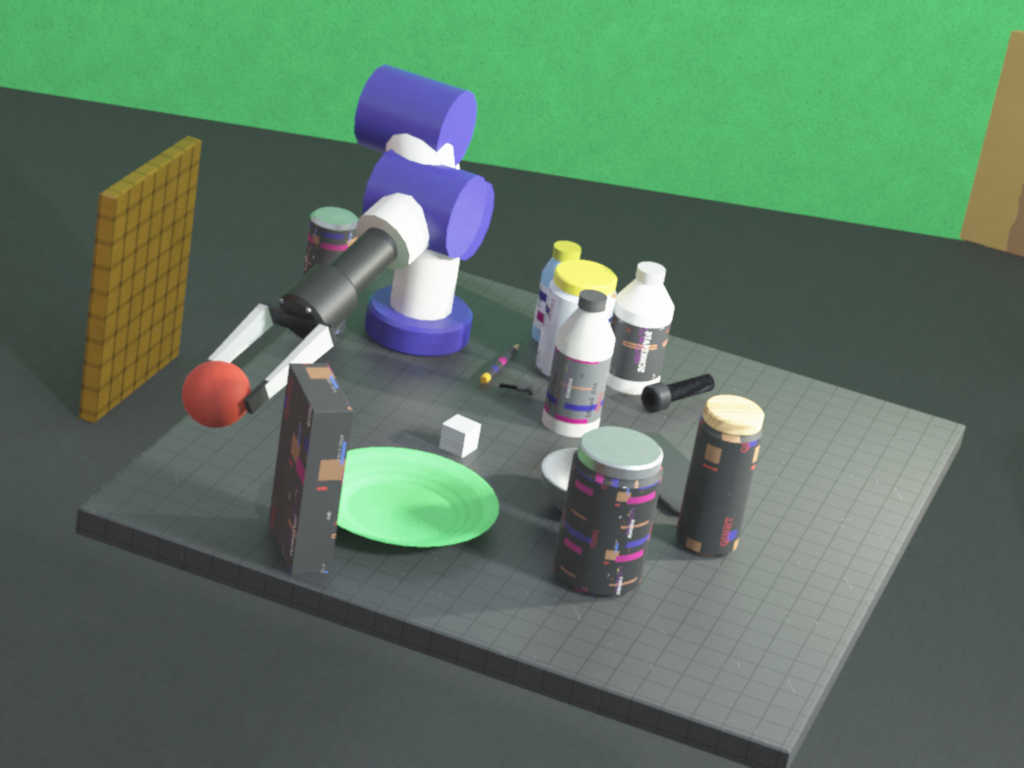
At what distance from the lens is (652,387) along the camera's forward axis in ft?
9.436

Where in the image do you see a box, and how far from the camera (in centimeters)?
(310, 467), 243.9 centimeters

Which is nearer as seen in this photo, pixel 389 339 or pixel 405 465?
pixel 405 465

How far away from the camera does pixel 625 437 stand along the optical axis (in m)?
2.523

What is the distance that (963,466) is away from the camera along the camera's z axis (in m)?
4.920

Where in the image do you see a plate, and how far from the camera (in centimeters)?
(413, 498), 264.1 centimeters

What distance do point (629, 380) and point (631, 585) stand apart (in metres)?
0.419

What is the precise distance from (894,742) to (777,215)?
1.969m

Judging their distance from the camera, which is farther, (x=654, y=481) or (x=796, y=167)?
(x=796, y=167)

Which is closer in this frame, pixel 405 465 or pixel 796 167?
pixel 405 465

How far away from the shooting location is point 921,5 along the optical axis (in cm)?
562.8

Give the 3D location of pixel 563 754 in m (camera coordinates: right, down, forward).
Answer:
(0.075, 0.539, 3.921)

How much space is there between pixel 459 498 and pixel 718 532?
0.256 meters

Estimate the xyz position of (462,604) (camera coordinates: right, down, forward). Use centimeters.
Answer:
(-4.6, 20.4, 249.0)

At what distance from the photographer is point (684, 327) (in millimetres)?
5260

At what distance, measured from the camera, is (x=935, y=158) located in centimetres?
578.2

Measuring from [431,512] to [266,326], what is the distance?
24.4 centimetres

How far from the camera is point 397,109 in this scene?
2.728 meters

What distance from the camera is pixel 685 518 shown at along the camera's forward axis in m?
2.629
